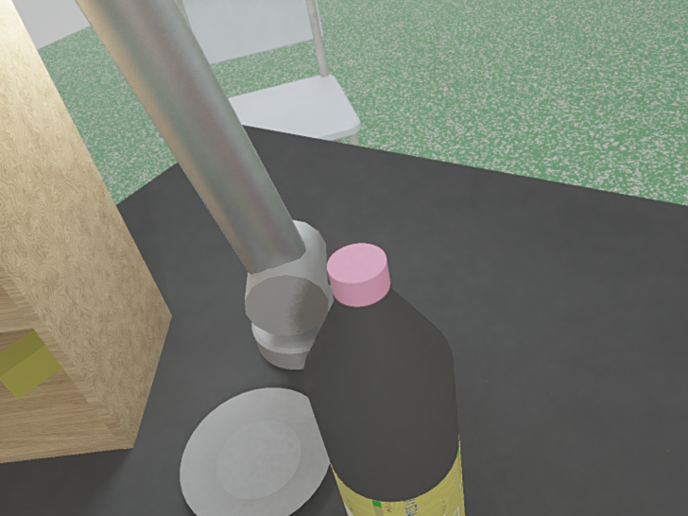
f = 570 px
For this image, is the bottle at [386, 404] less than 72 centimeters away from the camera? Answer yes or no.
Yes
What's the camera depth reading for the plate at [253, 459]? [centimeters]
56.1
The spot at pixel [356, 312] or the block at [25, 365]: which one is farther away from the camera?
block at [25, 365]
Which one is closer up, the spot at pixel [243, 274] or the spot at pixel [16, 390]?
spot at pixel [16, 390]
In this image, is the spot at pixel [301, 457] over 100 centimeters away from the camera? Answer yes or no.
No
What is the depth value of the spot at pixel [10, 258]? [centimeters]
45.1
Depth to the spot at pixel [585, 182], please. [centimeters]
196.0
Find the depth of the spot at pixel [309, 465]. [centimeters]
53.9
